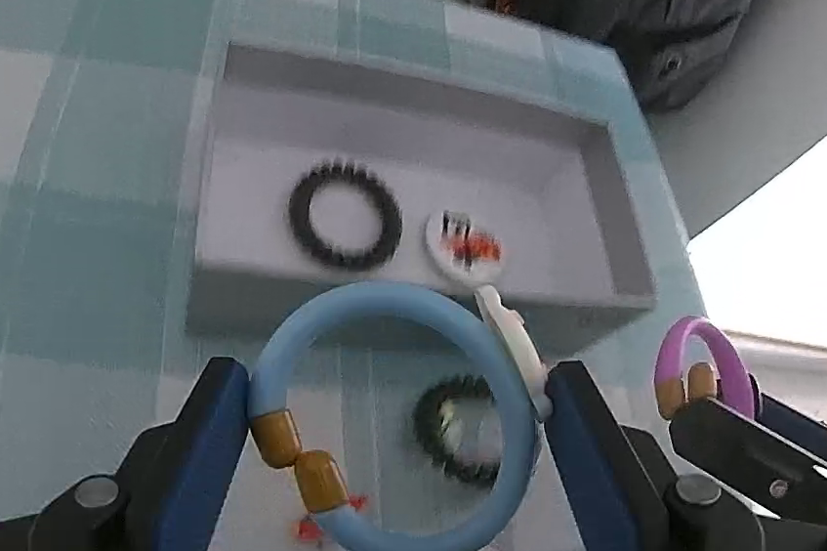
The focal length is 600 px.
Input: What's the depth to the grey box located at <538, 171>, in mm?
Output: 307 mm.
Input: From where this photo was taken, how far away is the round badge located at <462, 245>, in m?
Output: 0.280 m.
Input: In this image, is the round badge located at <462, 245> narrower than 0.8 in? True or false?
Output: False.
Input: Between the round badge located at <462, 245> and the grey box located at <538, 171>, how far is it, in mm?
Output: 64 mm.
